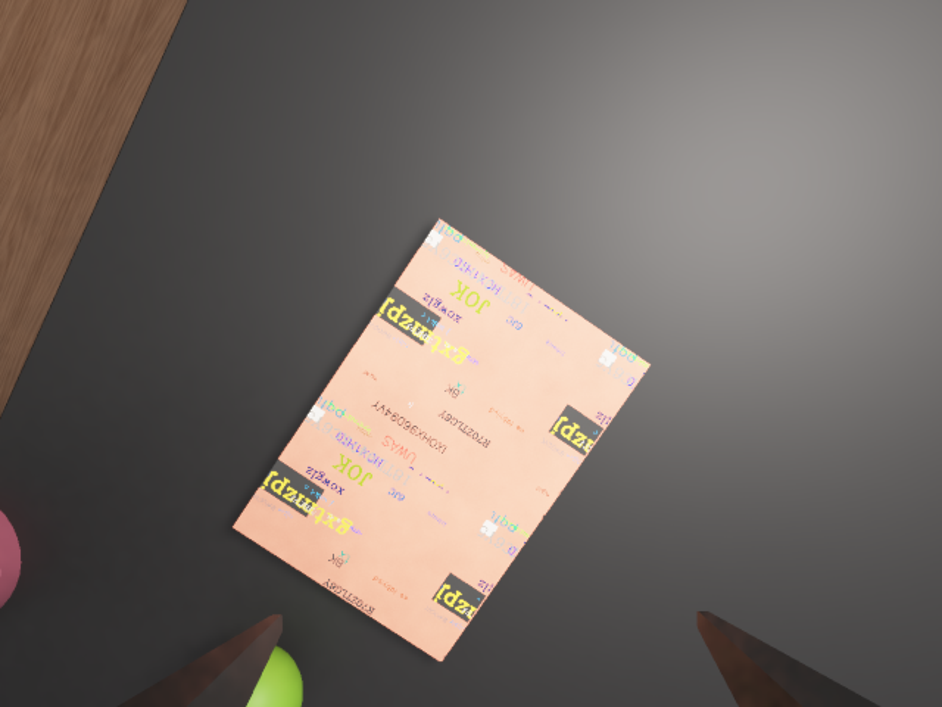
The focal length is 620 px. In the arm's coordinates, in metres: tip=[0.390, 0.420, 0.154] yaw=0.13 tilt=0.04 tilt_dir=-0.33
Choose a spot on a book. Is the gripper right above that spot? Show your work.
Book: pixel (440, 442)
Going straight down, the gripper lands at: (473, 434)
Error right in the picture ≈ -0.019 m
Error up in the picture ≈ -0.005 m
Picture right, in the arm's axes = (cos(yaw), sin(yaw)) = (cos(0.13), sin(0.13)) = (0.992, 0.130)
Picture up, in the arm's axes = (-sin(yaw), cos(yaw)) = (-0.130, 0.992)
Move = error right × picture right + error up × picture up = -0.019 × (0.992, 0.130) + (-0.005) × (-0.130, 0.992) = (-0.018, -0.007) m
Goal = tip + move = (0.390, 0.420) + (-0.018, -0.007) = (0.372, 0.413) m
Distance to move = √((-0.018)² + (-0.007)²) = 0.019 m
Lined up (within 0.02 m)? 0.019 < 0.02, so yes
